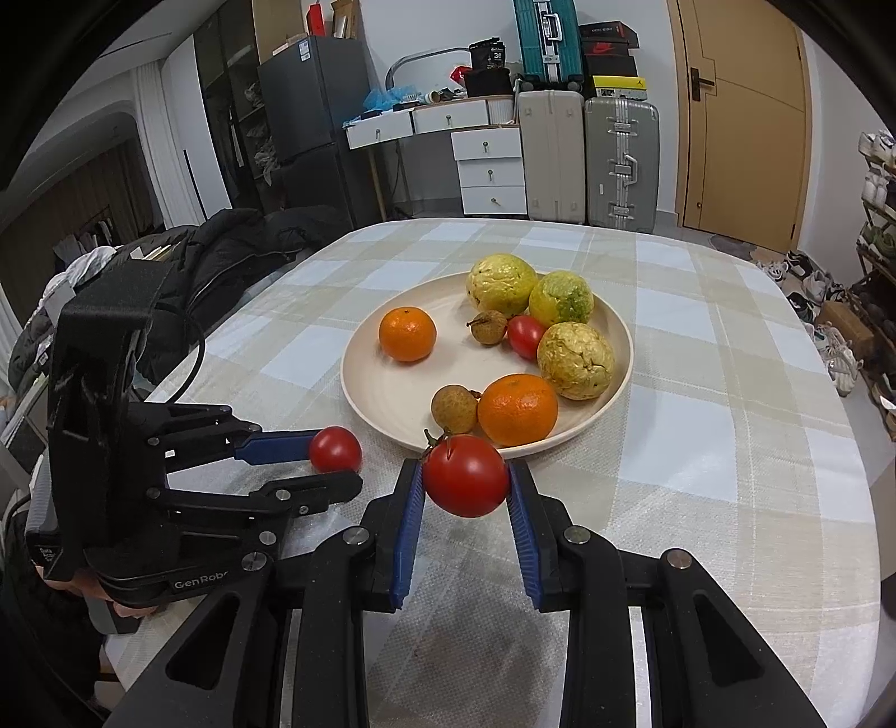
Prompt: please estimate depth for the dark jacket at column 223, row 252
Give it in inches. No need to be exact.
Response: 24 inches

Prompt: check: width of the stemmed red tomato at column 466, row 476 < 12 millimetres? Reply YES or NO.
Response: NO

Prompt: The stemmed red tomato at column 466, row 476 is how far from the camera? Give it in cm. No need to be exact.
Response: 11 centimetres

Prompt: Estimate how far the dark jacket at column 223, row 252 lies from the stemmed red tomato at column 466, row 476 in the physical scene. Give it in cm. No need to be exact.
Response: 81 centimetres

